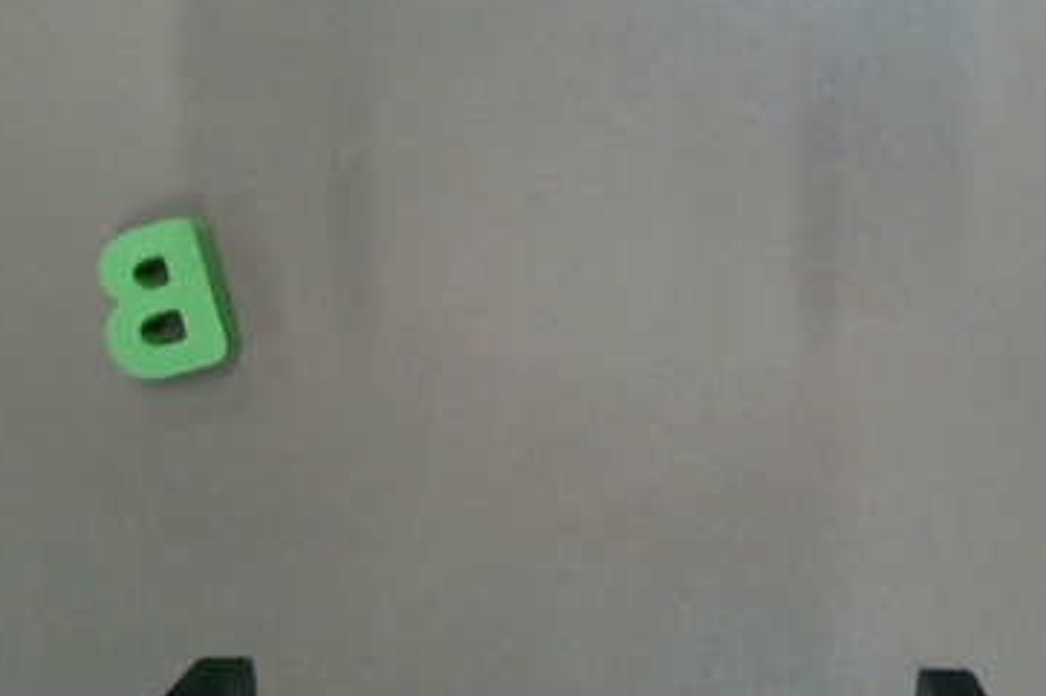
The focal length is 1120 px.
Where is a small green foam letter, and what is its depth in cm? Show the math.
Pixel: (171, 327)
Edge pixels: (144, 225), (182, 374)
Span in the image = sqrt((182 - 144)^2 + (374 - 225)^2) = 154 px
Actual span: about 3.1 cm
Distance from the camera = focal length * actual span / span in the image = 1120 * 3.1 / 154 = 22.5 cm
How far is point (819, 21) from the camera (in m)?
0.23
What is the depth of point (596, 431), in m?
0.24
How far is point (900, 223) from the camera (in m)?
0.23
